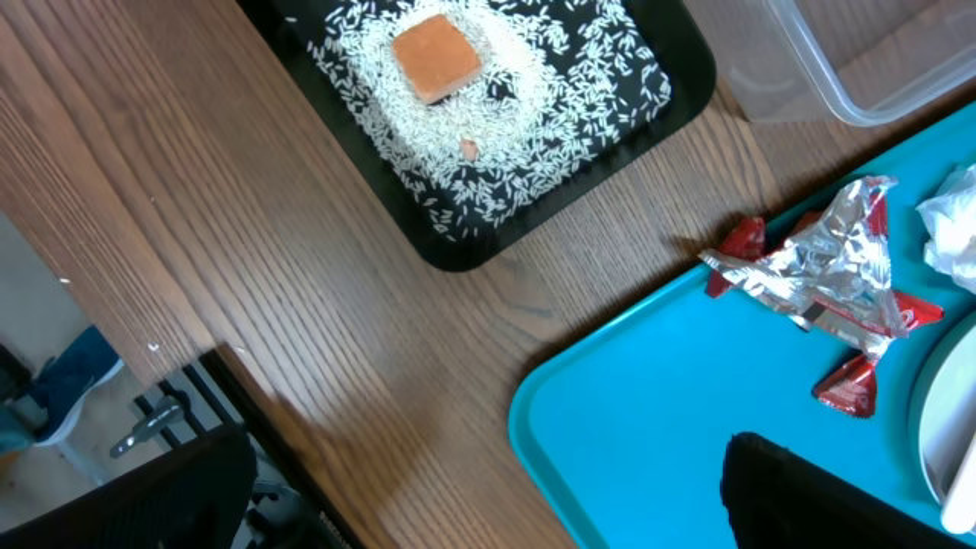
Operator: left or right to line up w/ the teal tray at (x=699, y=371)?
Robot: Right!
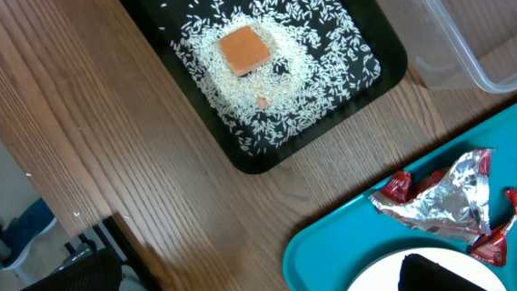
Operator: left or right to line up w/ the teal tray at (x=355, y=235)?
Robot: Right!
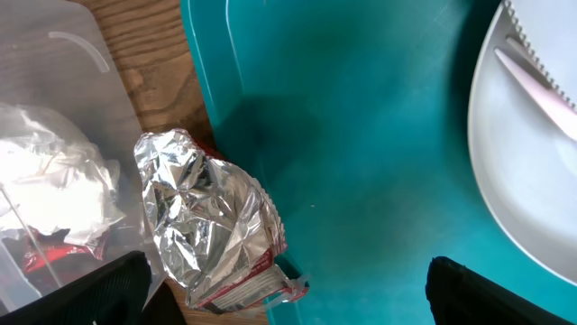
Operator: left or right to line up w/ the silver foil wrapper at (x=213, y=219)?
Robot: Left!
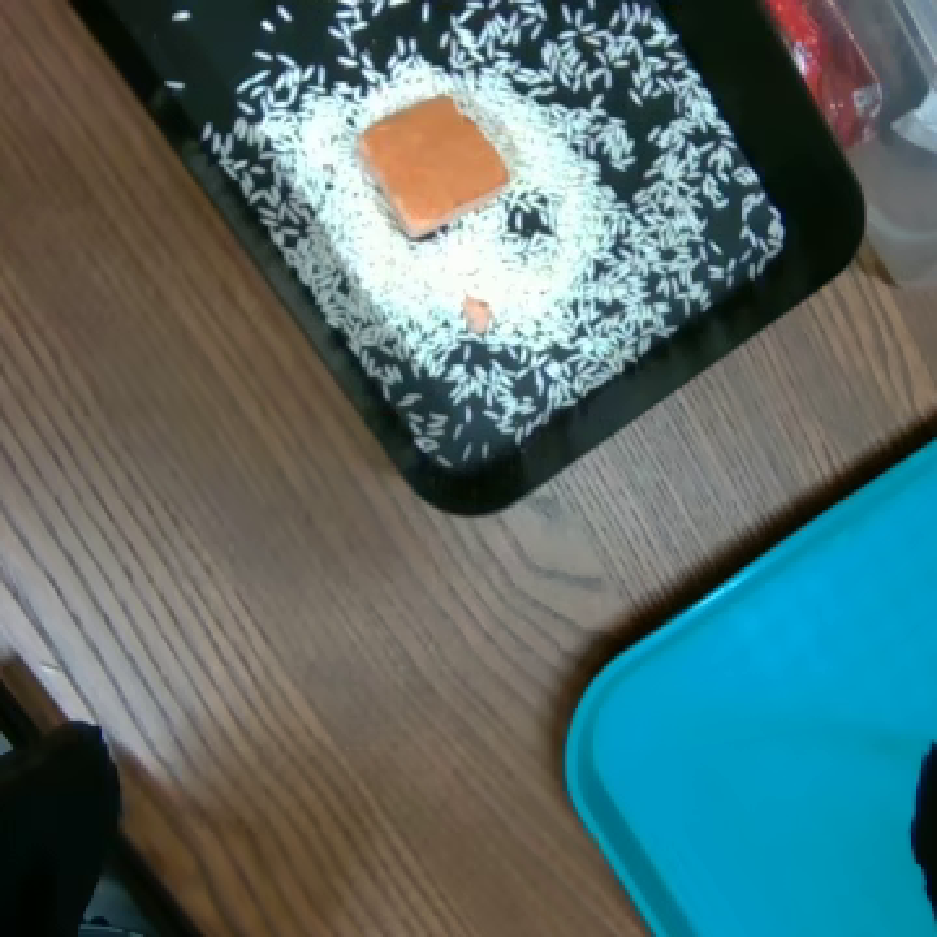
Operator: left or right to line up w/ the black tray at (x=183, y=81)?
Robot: Left!
